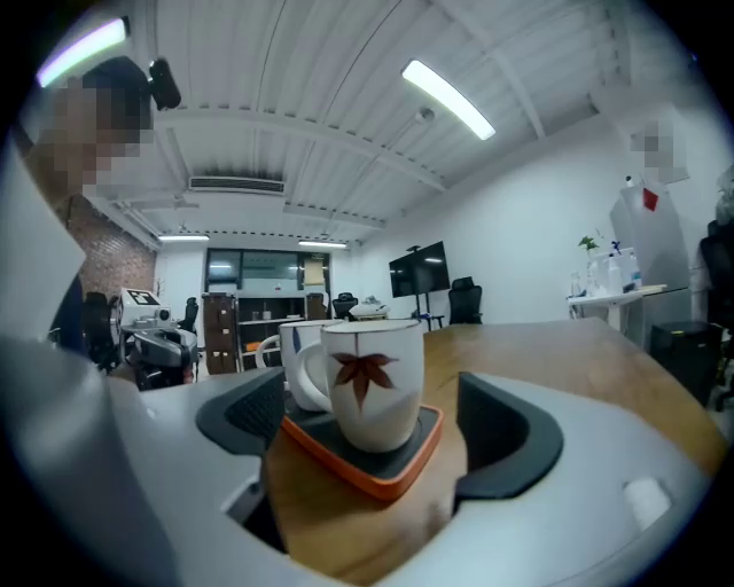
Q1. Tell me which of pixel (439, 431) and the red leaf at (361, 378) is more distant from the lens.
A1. pixel (439, 431)

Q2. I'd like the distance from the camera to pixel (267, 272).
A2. 4.1 meters

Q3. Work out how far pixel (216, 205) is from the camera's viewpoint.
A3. 2.1 meters

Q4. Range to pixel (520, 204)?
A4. 1.7 meters

